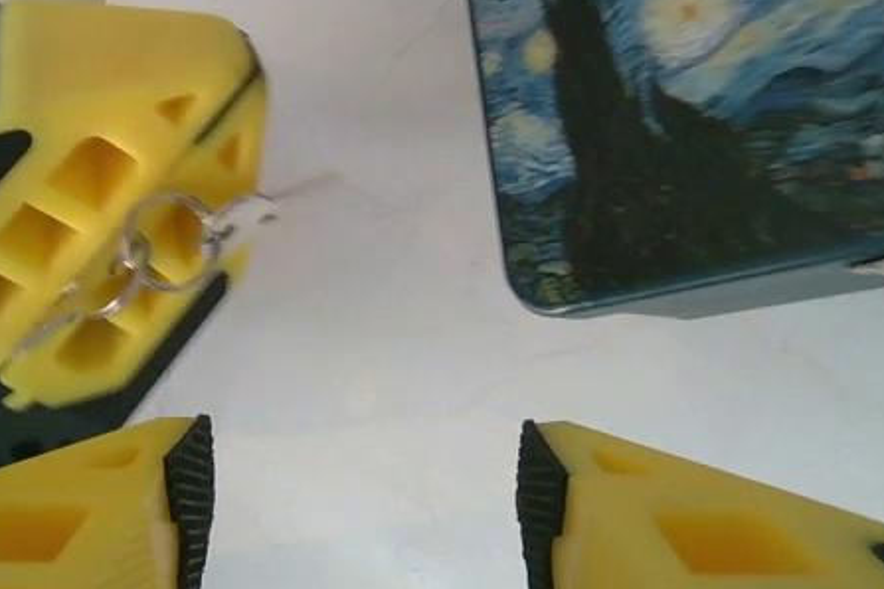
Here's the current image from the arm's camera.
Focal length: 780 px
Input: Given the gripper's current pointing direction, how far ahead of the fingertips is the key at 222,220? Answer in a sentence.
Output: Depth-wise, along the approach, the key at 222,220 lies in front of the fingers by 4.2 centimetres.
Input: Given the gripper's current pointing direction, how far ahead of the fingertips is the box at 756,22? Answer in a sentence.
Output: Depth-wise, along the approach, the box at 756,22 lies in front of the fingers by 9.4 centimetres.
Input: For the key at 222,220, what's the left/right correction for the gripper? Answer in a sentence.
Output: To be in line with the key at 222,220, the fingertips should slide 2.4 centimetres to the left.
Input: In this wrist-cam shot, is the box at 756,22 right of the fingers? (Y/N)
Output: Y
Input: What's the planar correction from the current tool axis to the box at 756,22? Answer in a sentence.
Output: The in-plane displacement from the gripper axis to the box at 756,22 amounts to 8.3 centimetres to the right and 2.8 centimetres up.
